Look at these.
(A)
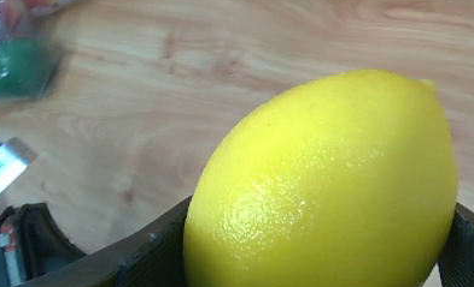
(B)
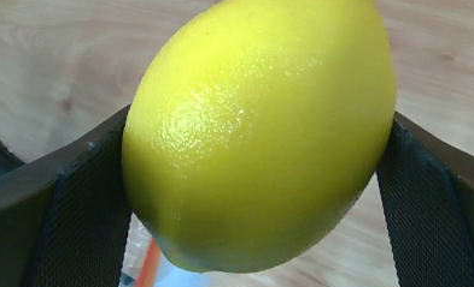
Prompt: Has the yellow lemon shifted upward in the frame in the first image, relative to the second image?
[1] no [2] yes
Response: [1] no

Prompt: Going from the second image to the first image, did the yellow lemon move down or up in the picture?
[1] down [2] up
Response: [1] down

